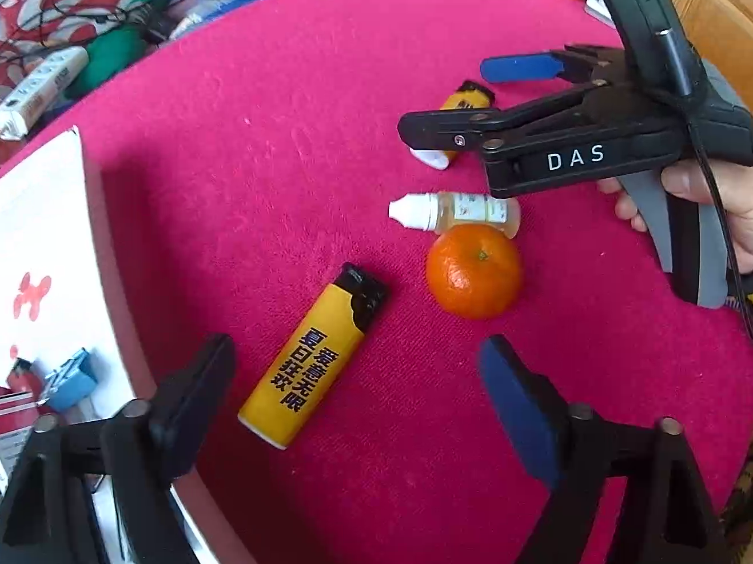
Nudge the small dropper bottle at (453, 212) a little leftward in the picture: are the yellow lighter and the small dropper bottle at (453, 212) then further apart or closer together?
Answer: closer together
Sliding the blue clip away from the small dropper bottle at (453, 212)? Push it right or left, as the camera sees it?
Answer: left
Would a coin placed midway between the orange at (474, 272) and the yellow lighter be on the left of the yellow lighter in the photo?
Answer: no
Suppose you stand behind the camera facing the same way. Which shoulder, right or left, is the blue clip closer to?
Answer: left
